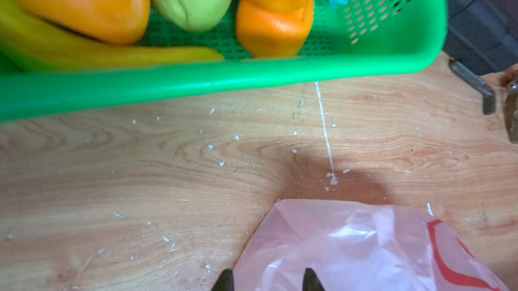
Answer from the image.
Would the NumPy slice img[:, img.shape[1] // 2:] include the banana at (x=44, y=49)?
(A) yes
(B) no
B

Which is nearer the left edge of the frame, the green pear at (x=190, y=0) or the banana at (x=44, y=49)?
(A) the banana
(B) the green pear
A

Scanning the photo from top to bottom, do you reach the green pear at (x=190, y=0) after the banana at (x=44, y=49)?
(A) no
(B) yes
A

